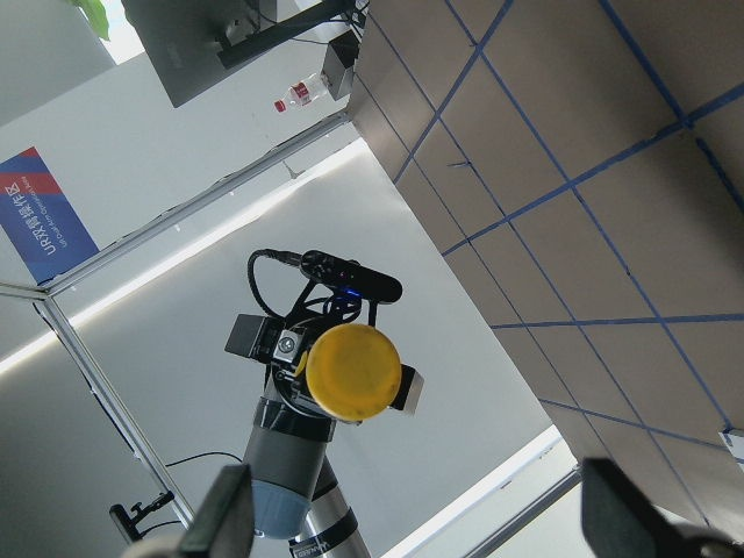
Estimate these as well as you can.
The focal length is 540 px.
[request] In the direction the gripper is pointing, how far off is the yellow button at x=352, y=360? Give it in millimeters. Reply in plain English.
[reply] The axial distance from the jaws to the yellow button at x=352, y=360 is 74 millimeters.
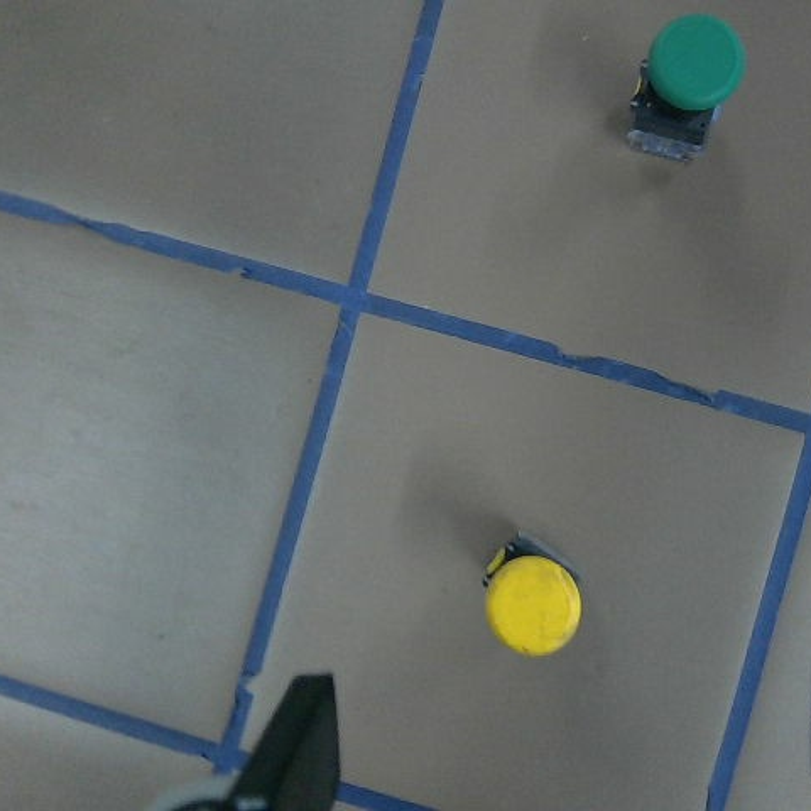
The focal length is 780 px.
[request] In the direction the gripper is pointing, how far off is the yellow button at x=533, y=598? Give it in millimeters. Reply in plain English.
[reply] The axial distance from the jaws to the yellow button at x=533, y=598 is 147 millimeters.
